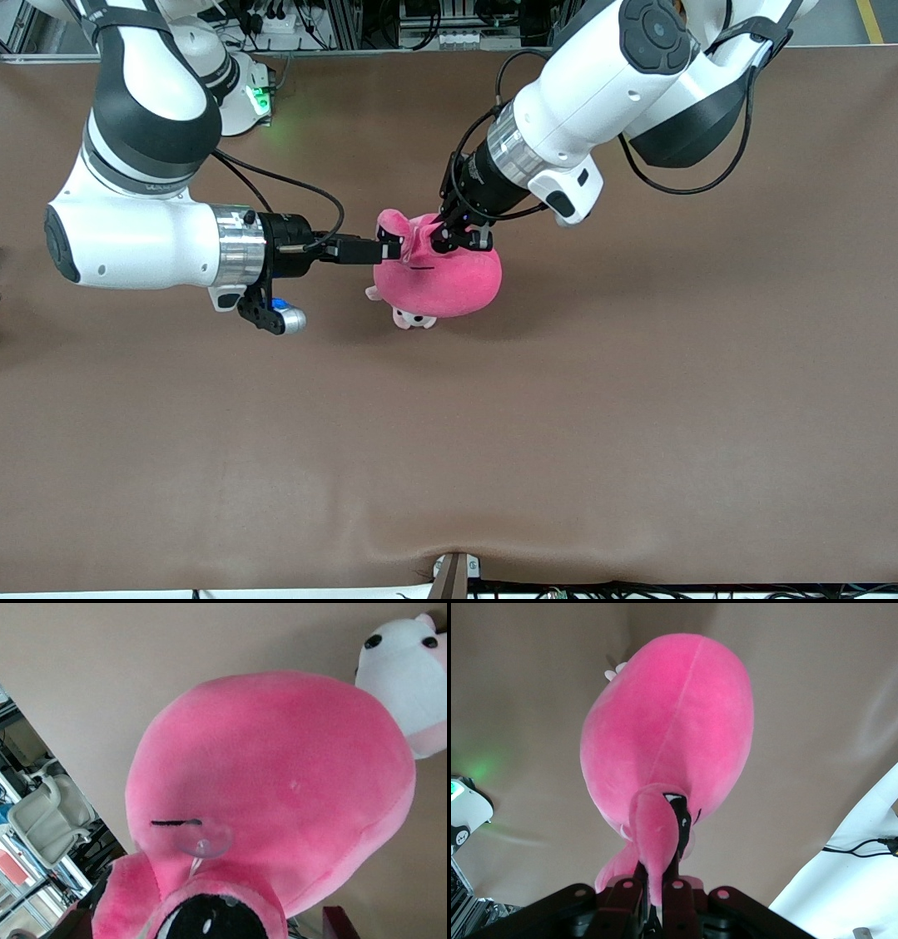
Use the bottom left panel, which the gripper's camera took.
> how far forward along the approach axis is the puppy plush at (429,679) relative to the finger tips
The puppy plush at (429,679) is 14.0 cm ahead.
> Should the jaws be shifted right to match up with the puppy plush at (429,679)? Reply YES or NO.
YES
